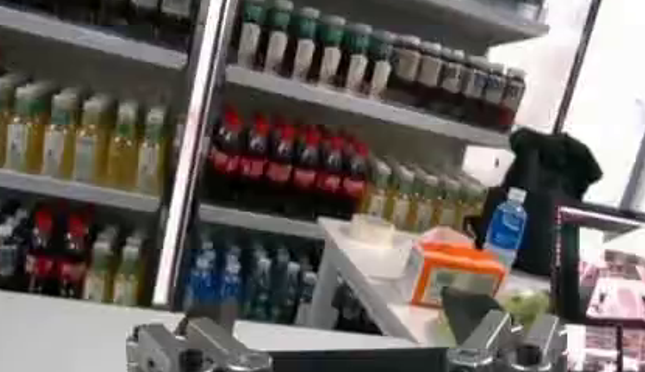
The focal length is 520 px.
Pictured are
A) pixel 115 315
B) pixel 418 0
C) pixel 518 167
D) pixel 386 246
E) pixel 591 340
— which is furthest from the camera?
pixel 418 0

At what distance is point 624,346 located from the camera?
2.246 ft

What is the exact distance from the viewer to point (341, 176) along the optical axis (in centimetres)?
141.9

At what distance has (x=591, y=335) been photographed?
26.08 inches

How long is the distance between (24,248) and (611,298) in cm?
127.1

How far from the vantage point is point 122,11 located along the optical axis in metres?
1.249

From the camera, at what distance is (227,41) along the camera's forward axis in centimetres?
115.4

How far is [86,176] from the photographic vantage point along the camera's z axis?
49.30 inches

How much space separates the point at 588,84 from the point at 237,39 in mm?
1692

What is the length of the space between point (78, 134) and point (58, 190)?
0.140 metres

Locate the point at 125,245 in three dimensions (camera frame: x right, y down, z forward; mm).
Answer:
(-526, 157, 1375)

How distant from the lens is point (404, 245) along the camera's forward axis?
3.911ft

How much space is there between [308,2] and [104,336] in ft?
4.241

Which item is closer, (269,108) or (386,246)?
(386,246)

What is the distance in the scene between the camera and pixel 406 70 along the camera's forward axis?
1427mm

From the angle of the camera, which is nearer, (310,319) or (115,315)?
(115,315)

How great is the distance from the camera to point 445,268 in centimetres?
81.4

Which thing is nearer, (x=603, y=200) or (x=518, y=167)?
(x=518, y=167)

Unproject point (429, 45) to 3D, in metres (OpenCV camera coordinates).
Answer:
(0.298, -0.388, 1.429)

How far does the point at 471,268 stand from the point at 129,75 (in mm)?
1183

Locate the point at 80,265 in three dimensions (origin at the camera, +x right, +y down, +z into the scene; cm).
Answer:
(-60.2, 19.7, 127.9)

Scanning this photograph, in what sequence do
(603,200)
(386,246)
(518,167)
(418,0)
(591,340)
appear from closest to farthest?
(591,340) < (386,246) < (518,167) < (418,0) < (603,200)

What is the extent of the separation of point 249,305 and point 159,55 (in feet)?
2.259
